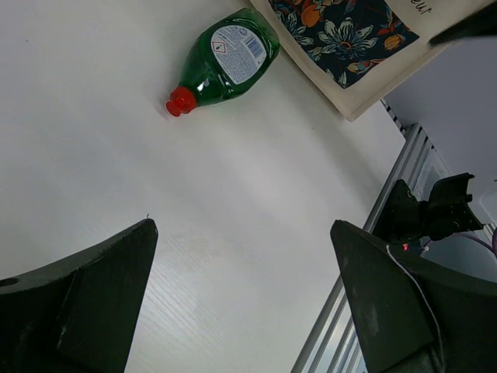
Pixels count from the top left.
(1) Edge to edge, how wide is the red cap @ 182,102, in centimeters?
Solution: Measured across, the red cap @ 182,102 comes to 3.4 centimeters.
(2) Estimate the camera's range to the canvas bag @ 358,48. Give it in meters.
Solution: The z-distance from the camera to the canvas bag @ 358,48 is 0.441 meters.
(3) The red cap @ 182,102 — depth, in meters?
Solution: The estimated depth of the red cap @ 182,102 from the camera is 0.343 meters.
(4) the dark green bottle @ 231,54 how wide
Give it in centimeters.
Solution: The estimated width of the dark green bottle @ 231,54 is 8.5 centimeters.
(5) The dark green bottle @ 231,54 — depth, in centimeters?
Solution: Relative to the camera, the dark green bottle @ 231,54 sits at a depth of 38.7 centimeters.
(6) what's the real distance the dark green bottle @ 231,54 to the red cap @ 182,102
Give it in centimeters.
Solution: Measured point to point, the dark green bottle @ 231,54 and the red cap @ 182,102 are 10.2 centimeters apart.
